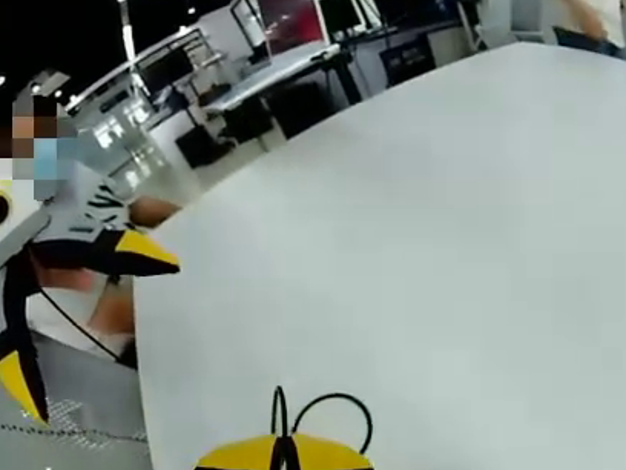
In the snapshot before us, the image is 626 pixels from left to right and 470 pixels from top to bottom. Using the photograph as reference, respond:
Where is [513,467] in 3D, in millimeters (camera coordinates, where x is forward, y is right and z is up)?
(91, 88, -93)

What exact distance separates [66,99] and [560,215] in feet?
16.177

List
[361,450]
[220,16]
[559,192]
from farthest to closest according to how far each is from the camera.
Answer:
1. [220,16]
2. [559,192]
3. [361,450]

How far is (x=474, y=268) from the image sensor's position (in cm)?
18.5

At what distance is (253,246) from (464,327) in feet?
0.667

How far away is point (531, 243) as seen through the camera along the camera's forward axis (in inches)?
7.04

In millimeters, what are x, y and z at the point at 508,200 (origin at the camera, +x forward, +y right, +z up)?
(218, 151, 30)

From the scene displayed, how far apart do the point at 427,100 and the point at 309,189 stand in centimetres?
25.9

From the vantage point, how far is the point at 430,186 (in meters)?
0.269

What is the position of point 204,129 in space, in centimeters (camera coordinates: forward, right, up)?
(297.1, -104.2, 106.2)

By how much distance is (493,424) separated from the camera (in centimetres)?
11.1

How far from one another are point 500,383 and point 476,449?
3.4 centimetres

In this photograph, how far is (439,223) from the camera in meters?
0.228

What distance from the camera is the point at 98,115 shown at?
11.398ft

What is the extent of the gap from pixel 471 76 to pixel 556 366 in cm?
54.0

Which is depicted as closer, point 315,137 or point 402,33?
point 315,137

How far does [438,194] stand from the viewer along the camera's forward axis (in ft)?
0.841

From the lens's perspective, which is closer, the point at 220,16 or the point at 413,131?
the point at 413,131

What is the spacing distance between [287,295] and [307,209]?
0.111 m

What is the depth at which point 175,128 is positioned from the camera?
2.851m

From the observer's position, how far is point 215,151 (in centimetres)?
308.2

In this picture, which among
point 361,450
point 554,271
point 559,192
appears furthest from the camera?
point 559,192

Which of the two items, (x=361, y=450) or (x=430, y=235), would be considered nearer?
(x=361, y=450)
